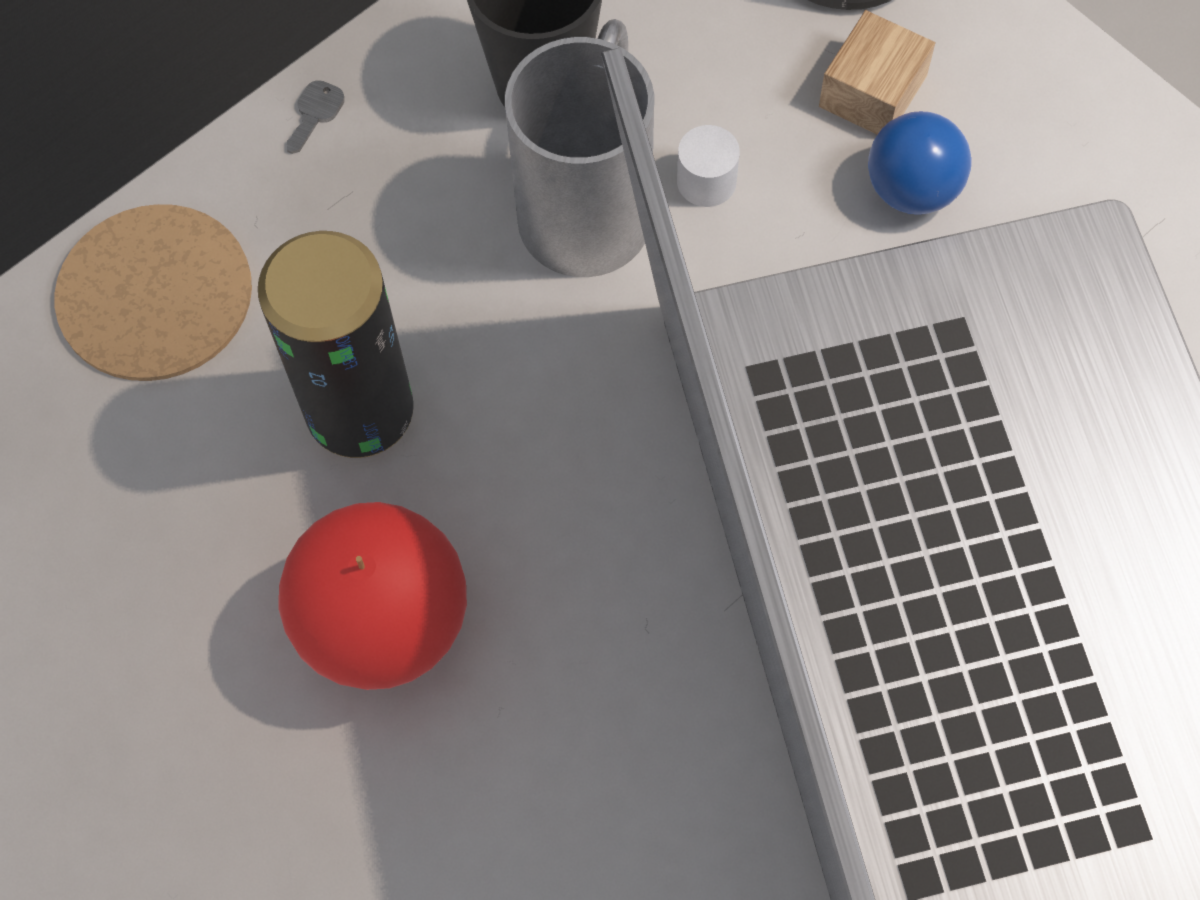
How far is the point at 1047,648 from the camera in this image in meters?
0.843

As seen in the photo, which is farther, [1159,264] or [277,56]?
[277,56]

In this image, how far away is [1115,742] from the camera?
82.5cm

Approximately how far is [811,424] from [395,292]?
219mm

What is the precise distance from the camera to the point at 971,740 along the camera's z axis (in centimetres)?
82.6

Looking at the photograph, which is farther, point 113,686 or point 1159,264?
point 1159,264

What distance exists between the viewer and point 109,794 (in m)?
0.835

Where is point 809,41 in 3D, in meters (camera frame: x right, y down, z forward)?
(0.112, -0.218, 0.989)

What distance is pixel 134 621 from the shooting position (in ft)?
2.844

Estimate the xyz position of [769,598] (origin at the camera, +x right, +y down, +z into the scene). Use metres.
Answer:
(0.057, 0.050, 0.628)

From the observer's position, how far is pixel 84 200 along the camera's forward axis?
4.850ft

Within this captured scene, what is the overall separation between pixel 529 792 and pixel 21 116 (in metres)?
0.762

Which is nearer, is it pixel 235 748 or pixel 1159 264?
pixel 235 748

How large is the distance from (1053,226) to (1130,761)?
0.272 metres

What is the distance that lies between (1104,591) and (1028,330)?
0.136 metres

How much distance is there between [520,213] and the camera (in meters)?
0.915

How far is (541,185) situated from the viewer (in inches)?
34.02

